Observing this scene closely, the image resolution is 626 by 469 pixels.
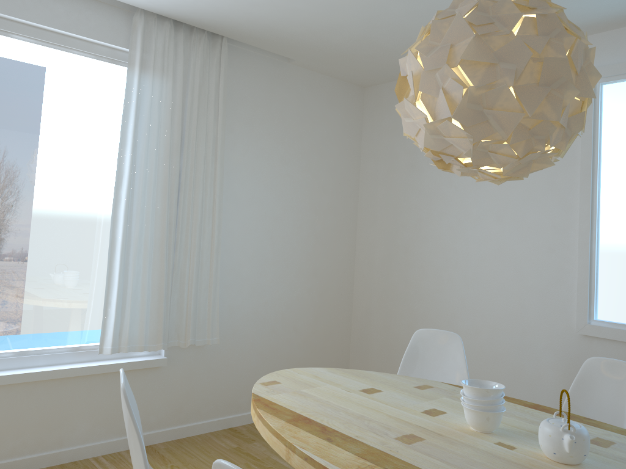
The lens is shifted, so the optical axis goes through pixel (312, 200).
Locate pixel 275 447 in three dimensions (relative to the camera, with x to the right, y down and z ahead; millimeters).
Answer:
(-123, 812, 1773)

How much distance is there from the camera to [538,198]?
346 centimetres

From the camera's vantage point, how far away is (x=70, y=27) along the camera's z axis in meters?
3.14

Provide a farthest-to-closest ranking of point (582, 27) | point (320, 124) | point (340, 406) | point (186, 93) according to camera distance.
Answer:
point (320, 124), point (186, 93), point (582, 27), point (340, 406)

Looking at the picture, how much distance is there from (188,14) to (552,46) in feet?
8.00

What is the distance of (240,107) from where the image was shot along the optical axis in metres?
3.89

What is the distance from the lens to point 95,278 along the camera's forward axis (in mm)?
3301

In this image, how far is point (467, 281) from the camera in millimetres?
3794

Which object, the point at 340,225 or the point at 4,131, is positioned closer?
the point at 4,131

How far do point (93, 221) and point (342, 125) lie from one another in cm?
216

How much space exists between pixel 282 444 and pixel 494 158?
3.69 ft

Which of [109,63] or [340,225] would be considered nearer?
[109,63]

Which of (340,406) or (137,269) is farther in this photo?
(137,269)

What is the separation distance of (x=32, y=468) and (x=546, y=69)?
3.21m

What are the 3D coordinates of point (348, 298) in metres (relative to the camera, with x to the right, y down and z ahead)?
(0.30, 0.84, 4.58)

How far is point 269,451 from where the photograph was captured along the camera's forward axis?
342 centimetres

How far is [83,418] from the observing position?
3.16 metres

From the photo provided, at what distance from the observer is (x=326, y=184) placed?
4438 mm

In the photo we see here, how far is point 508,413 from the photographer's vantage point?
212 centimetres

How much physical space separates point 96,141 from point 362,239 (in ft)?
7.46

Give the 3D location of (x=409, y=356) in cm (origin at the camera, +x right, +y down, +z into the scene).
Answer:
(54, 86, 299)

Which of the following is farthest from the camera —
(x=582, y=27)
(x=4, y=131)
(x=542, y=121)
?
(x=582, y=27)

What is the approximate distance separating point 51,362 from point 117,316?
43 centimetres
